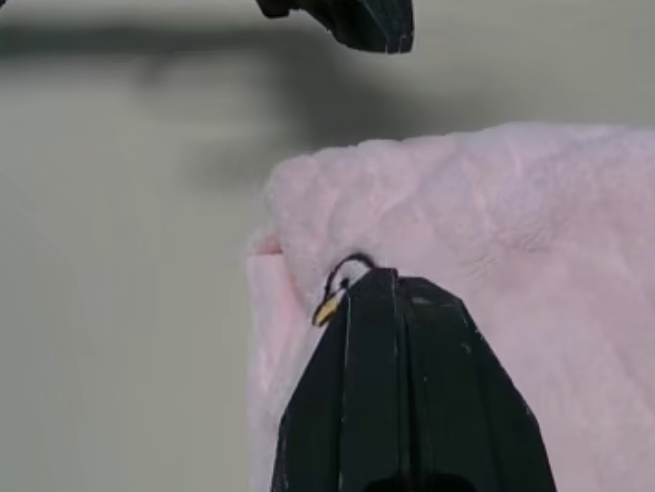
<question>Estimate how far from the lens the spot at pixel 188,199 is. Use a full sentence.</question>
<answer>From the lens, the spot at pixel 188,199 is about 258 mm away.</answer>
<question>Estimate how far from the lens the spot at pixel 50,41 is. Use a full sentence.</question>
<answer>From the lens, the spot at pixel 50,41 is about 344 mm away.</answer>
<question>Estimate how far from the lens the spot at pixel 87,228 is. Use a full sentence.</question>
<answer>From the lens, the spot at pixel 87,228 is about 243 mm away.</answer>
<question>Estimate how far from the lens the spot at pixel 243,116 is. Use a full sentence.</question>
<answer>From the lens, the spot at pixel 243,116 is about 300 mm away.</answer>
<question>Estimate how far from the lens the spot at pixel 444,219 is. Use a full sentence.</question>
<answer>From the lens, the spot at pixel 444,219 is about 180 mm away.</answer>
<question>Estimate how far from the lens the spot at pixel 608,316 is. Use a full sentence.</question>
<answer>From the lens, the spot at pixel 608,316 is about 158 mm away.</answer>
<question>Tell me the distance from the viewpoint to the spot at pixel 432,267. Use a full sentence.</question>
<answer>The range from the camera to the spot at pixel 432,267 is 172 mm.</answer>
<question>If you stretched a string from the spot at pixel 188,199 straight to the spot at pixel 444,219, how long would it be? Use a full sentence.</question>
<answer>A string stretched from the spot at pixel 188,199 to the spot at pixel 444,219 would measure 112 mm.</answer>
